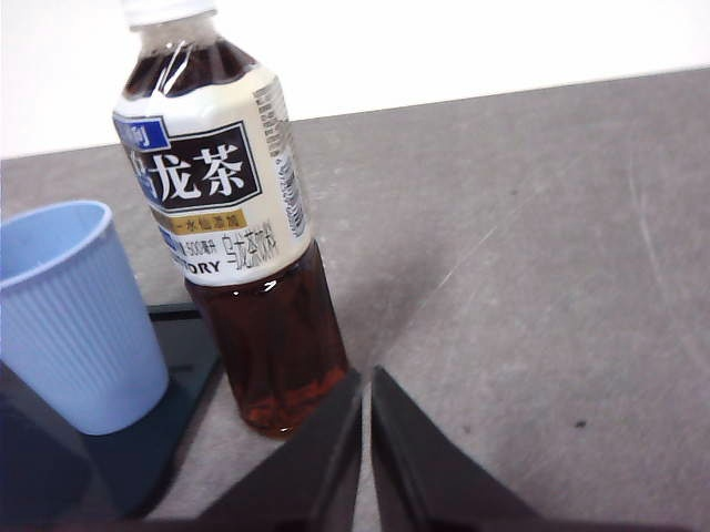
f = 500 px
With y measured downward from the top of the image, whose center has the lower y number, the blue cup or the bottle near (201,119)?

the bottle

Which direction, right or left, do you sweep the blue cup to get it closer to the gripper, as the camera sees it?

right

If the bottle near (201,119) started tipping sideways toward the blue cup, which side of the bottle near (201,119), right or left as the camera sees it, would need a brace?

left

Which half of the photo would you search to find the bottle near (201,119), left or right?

left

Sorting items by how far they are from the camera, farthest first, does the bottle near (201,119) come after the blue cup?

yes

